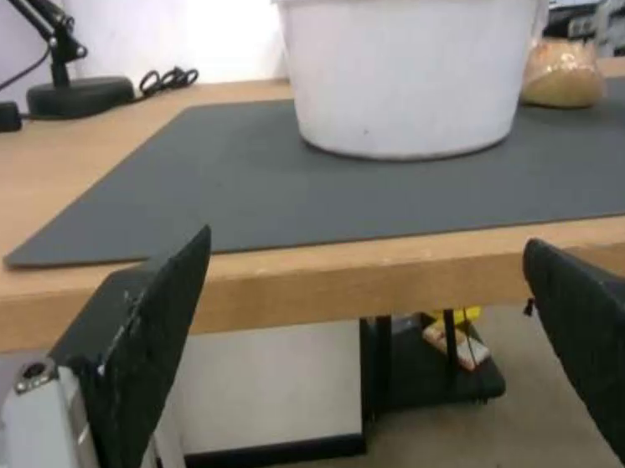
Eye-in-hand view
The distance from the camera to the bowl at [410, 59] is 283 millimeters.
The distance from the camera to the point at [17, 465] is 64 millimeters.
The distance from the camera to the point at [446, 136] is 307 millimeters.
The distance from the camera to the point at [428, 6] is 266 millimeters.
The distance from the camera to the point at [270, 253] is 226 millimeters.
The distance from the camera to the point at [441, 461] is 1056 millimeters.
